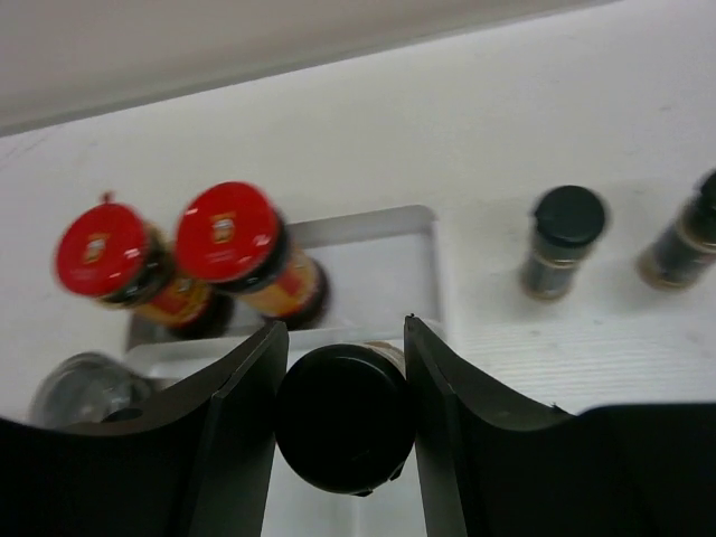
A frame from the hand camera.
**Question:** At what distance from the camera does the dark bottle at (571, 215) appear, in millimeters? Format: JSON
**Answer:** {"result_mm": 251}

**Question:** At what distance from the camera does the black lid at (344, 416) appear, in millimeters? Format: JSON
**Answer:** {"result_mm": 112}

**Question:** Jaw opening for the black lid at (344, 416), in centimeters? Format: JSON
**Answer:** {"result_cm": 3.5}

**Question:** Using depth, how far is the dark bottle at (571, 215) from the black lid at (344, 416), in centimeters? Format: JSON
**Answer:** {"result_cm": 19.9}

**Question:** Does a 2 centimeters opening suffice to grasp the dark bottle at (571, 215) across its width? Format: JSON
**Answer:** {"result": false}

